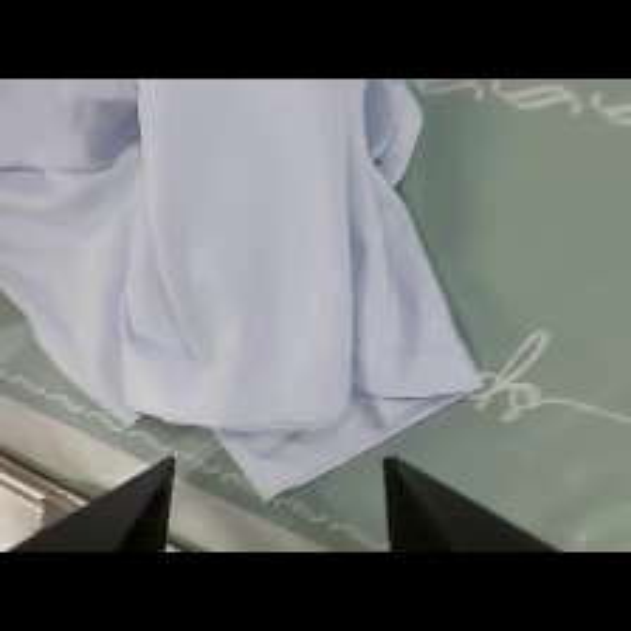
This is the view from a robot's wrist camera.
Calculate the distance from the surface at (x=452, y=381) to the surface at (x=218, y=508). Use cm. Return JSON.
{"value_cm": 18.2}
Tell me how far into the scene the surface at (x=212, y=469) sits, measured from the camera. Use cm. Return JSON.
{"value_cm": 39.0}
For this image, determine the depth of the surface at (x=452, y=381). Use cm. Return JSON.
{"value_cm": 28.8}
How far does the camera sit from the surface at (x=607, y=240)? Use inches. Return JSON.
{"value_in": 9.5}
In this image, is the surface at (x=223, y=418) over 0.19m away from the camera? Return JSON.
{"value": true}
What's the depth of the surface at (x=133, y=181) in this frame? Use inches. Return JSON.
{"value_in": 12.5}
